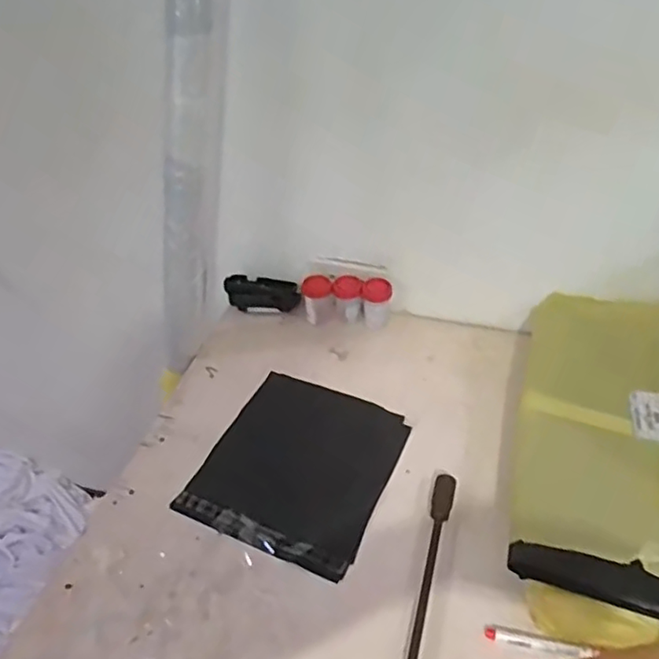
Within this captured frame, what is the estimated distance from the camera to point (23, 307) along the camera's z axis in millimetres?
1496

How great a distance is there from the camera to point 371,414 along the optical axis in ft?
2.59

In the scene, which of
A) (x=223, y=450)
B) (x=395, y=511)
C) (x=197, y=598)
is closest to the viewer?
(x=197, y=598)

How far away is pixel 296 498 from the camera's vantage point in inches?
27.41

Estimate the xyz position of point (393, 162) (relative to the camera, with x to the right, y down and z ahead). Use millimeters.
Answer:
(86, -223, 811)

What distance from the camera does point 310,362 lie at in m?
0.86

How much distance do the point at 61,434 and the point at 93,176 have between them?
97.8cm

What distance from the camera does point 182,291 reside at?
0.82 m

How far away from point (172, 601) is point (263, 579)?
92 millimetres

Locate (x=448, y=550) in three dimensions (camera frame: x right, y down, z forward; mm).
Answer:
(126, 232, 639)

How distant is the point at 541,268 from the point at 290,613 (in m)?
0.55

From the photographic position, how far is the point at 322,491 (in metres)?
0.70

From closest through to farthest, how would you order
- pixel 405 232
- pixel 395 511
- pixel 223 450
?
pixel 395 511, pixel 223 450, pixel 405 232

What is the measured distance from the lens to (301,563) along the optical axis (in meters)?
0.64

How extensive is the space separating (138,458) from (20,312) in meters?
0.96

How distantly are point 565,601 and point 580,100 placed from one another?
53.5 cm

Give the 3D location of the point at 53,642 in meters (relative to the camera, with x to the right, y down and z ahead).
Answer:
(-0.264, 0.298, 0.579)

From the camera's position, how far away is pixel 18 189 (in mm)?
1101

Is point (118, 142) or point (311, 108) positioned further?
point (118, 142)

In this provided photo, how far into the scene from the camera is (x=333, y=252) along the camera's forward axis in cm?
90.7

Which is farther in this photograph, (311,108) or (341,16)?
(311,108)

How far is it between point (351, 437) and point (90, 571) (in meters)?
0.33

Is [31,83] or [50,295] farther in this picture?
[50,295]
